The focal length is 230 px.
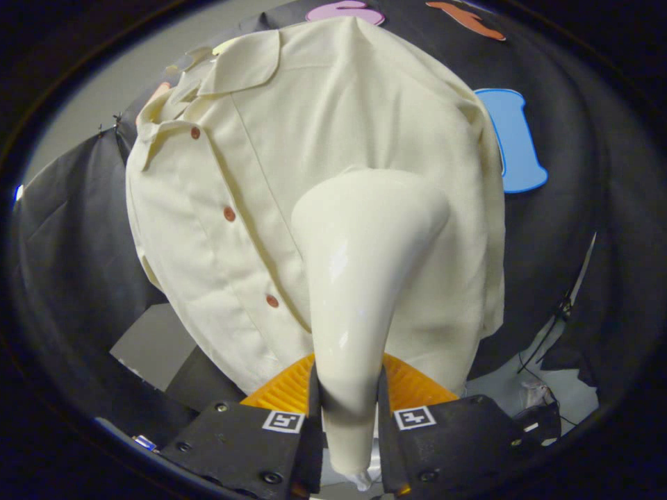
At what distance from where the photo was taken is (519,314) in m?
0.520

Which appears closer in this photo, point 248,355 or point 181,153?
point 181,153

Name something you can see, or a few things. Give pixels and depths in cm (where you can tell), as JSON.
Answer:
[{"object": "garment steamer", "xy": [358, 277]}, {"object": "cream shirt", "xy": [235, 208], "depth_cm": 19.8}]

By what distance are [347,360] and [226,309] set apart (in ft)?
0.710

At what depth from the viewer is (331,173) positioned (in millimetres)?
172

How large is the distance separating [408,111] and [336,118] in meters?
0.059

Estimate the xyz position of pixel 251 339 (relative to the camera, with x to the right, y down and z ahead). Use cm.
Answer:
(-11.3, 13.6, 26.9)

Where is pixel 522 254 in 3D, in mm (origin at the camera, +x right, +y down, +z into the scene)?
(461, 7, 420)

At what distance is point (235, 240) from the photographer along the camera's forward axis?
0.692 feet

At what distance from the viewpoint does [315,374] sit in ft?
0.338

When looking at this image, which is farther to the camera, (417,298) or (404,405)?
(417,298)

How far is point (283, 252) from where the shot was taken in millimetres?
205

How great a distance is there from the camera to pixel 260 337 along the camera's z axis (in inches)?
10.28

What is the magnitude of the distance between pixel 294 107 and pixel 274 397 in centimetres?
22.9

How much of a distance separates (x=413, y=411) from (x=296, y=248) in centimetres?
17.0

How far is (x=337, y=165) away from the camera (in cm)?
16.9

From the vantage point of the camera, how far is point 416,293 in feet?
0.634

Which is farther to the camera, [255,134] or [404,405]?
[255,134]
